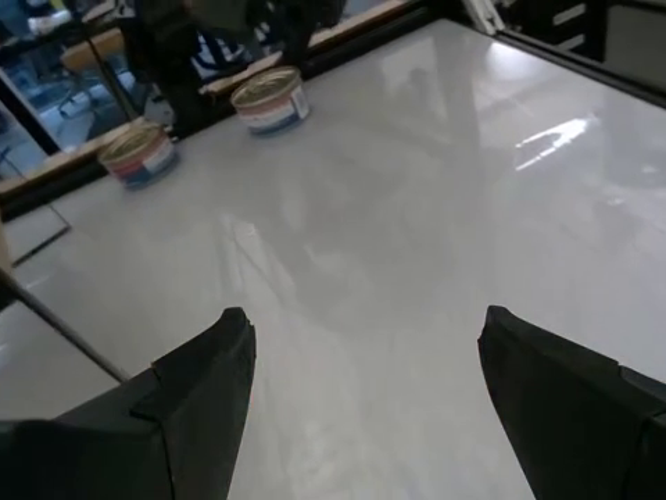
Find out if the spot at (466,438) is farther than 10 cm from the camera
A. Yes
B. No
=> A
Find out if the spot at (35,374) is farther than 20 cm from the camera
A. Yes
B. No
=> A
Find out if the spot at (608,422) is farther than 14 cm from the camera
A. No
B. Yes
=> A
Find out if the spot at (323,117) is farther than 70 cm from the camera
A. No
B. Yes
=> A
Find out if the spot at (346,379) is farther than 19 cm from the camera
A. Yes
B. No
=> A
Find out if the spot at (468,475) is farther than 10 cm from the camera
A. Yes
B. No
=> A
